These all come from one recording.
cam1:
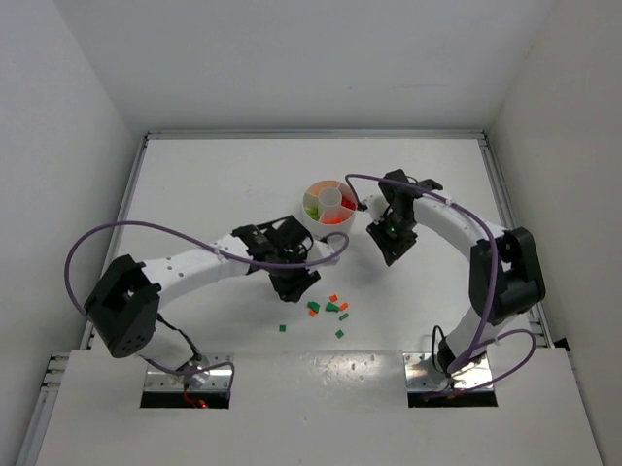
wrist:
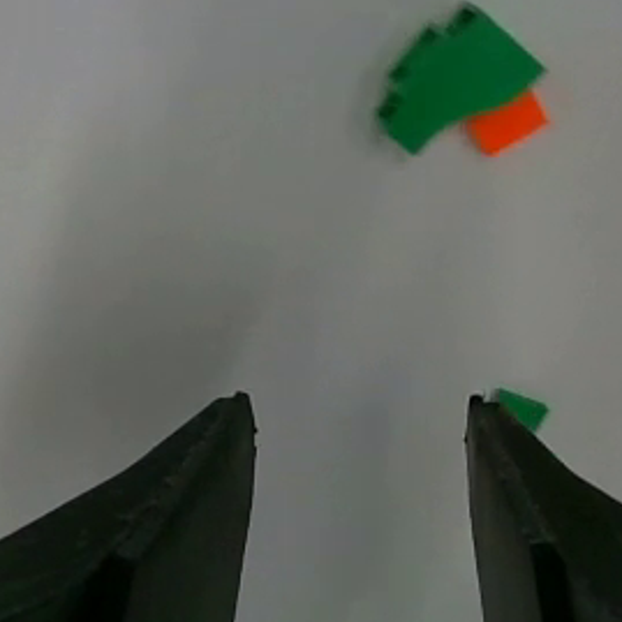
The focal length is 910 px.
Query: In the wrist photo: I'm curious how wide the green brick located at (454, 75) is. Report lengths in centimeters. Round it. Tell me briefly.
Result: The green brick located at (454, 75) is approximately 2 cm in width.
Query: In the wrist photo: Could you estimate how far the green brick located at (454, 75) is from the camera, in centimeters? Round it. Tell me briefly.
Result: The green brick located at (454, 75) sits 19 cm from the camera.
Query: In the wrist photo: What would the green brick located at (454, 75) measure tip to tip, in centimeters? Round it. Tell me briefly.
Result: Along its longest axis, the green brick located at (454, 75) measures 3 cm.
